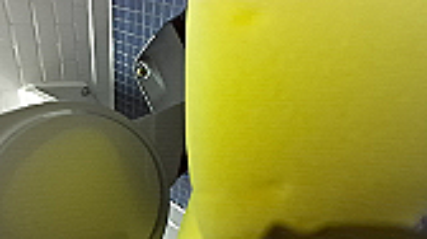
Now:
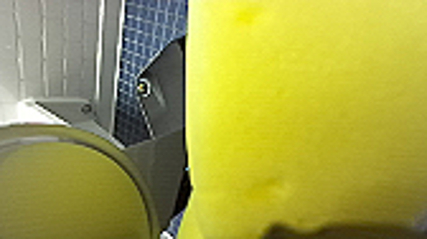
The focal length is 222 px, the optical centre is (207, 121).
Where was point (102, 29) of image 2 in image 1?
[92, 10]
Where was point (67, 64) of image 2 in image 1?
[61, 48]
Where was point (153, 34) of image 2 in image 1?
[144, 11]
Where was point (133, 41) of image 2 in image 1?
[124, 21]
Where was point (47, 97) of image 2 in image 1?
[45, 82]
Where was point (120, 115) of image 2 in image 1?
[118, 95]
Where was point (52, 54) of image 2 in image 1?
[45, 39]
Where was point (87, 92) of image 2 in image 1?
[84, 75]
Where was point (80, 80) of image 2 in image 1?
[75, 63]
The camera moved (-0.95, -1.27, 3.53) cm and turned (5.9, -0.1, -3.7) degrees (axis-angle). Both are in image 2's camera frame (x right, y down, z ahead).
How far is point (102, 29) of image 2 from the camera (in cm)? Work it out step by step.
In image 1: (92, 10)
Lens distortion: small
Without the rotation = (92, 10) rotated by (-5.9, 0.1, 3.7) degrees = (104, 31)
Parallax in x = 104 − 102 = 2 px, too small to triangulate
Depth ≈ 104.6 cm
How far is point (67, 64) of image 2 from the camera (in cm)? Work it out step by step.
In image 1: (61, 48)
Lens distortion: small
Without the rotation = (61, 48) rotated by (-5.9, 0.1, 3.7) degrees = (70, 64)
Parallax in x = 70 − 67 = 3 px, too small to triangulate
Depth ≈ 97.2 cm
